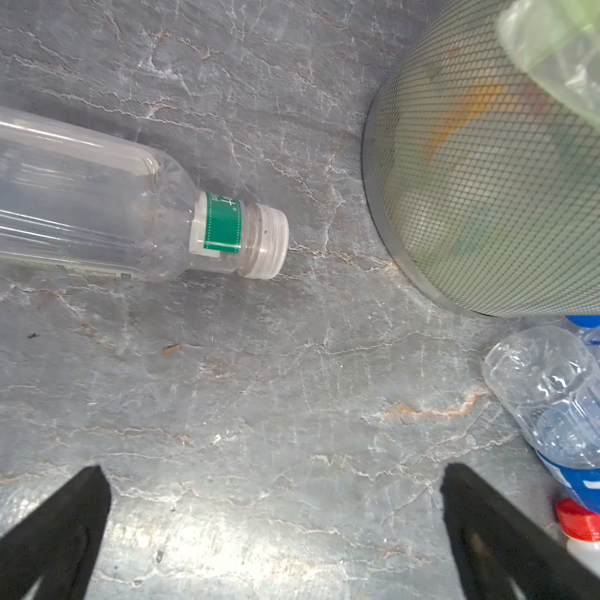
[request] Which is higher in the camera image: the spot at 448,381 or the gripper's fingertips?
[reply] The spot at 448,381.
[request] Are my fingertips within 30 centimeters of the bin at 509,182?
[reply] Yep.
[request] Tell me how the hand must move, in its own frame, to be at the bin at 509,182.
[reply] 11.8 centimeters right; 6.0 centimeters up; 10.5 centimeters forward.
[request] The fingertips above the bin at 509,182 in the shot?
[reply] Nope.
